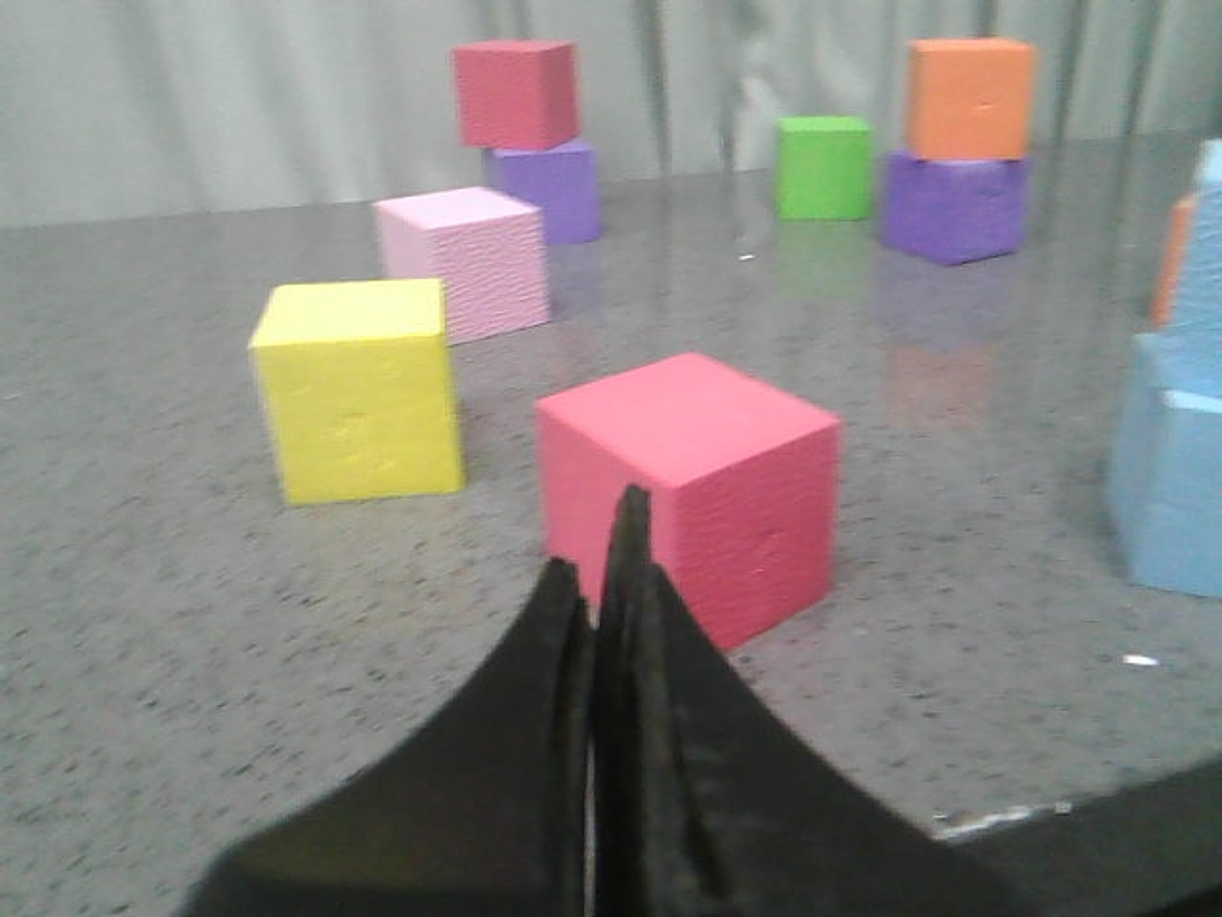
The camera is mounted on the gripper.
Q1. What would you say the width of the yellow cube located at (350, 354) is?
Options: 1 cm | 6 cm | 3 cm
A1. 6 cm

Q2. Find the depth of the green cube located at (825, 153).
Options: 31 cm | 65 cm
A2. 65 cm

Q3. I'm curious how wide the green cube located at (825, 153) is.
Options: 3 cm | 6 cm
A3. 6 cm

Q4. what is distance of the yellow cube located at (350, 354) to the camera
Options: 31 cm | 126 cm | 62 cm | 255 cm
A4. 31 cm

